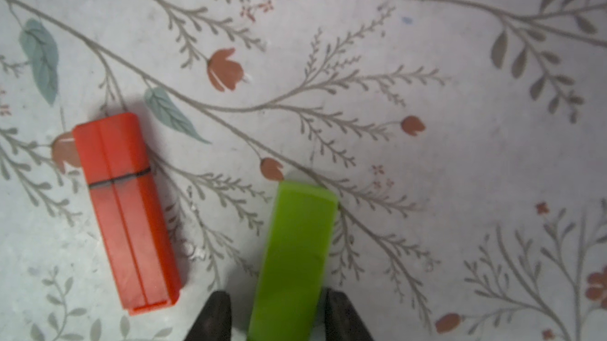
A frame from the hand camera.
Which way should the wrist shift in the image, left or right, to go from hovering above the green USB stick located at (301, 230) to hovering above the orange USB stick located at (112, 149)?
Left.
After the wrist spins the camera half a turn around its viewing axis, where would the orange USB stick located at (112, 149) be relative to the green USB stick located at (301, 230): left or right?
Right.
